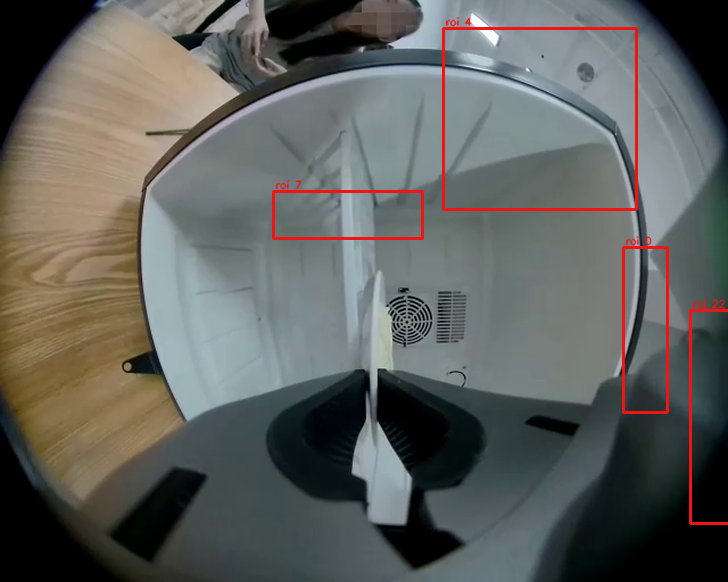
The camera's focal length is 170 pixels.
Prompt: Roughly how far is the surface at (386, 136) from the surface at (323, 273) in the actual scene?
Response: 0.211 m

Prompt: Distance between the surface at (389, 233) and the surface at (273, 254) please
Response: 0.204 m

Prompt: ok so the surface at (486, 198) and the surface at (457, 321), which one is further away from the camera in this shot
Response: The surface at (457, 321)

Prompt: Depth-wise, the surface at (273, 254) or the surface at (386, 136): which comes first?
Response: The surface at (386, 136)

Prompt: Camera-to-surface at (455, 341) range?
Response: 0.260 m

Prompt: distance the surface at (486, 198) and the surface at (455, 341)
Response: 0.219 m

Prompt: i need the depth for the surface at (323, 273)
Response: 0.272 m

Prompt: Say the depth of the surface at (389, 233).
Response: 0.256 m

